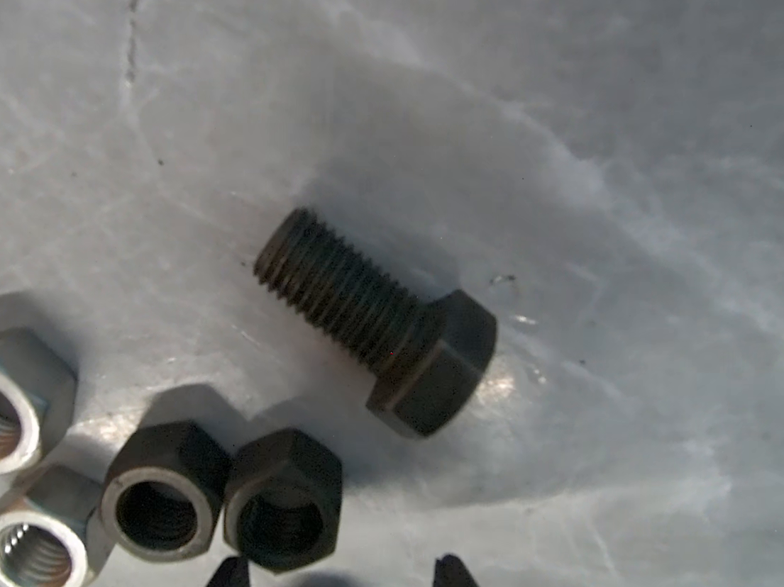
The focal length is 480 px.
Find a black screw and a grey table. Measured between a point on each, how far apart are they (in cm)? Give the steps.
Black screw: pixel (384, 323), depth ≈ 7.9 cm
Grey table: pixel (708, 191), depth ≈ 8.9 cm
Gap across the image ≈ 6.6 cm
Depth gap = 8.9 − 7.9 = 1.0 cm
Distance = √(gap across the image² + depth gap²) = √(6.6² + 1.0²) = 6.7 cm
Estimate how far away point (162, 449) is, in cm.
9.4
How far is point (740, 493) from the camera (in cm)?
10.9
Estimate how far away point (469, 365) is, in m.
0.074
